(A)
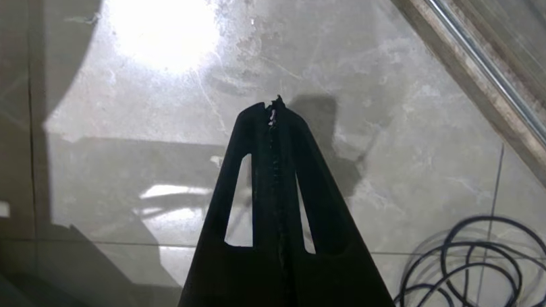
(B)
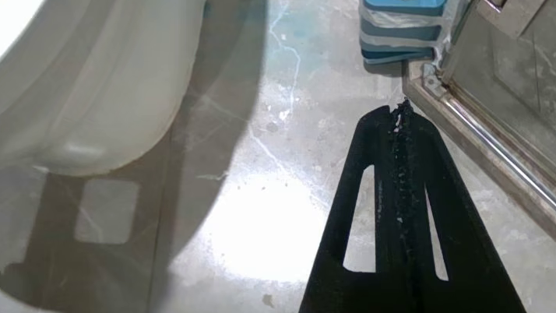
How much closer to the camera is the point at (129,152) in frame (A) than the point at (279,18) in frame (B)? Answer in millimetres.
247mm.
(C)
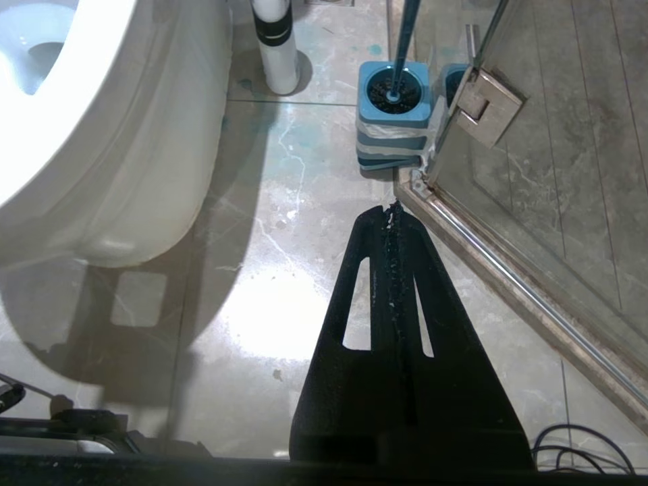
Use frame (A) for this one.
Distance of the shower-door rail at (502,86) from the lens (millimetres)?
Approximately 490mm.
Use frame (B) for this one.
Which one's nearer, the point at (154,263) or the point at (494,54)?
The point at (494,54).
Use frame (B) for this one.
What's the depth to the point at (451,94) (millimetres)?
Approximately 639mm.
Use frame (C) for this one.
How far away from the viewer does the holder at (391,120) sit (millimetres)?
Approximately 559mm.
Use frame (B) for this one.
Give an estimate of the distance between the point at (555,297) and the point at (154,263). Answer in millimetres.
Approximately 513mm.
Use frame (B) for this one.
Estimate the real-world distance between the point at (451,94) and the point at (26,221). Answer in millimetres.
Approximately 590mm.
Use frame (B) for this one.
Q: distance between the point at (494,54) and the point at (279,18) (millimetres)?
Approximately 353mm.
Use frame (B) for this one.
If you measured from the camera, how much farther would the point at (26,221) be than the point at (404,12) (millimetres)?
Approximately 174mm.
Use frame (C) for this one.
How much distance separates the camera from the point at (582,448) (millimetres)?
Approximately 576mm.
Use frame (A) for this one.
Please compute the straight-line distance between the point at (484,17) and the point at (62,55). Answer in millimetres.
Approximately 472mm.
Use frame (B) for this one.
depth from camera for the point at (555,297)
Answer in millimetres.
Approximately 588mm.
